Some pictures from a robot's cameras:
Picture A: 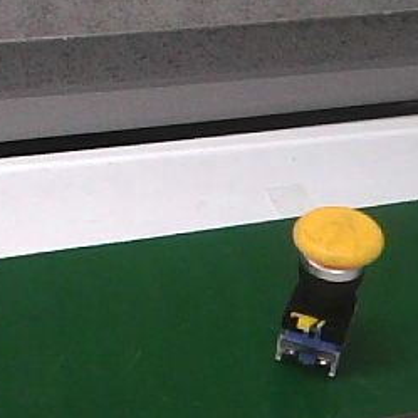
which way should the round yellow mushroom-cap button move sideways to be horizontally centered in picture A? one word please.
Left.
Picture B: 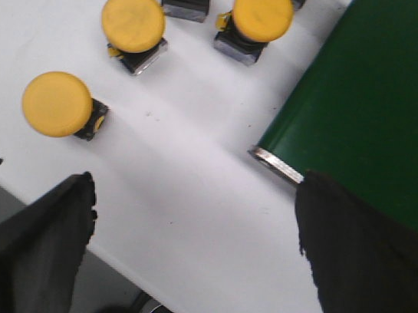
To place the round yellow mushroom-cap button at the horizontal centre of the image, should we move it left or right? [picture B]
Right.
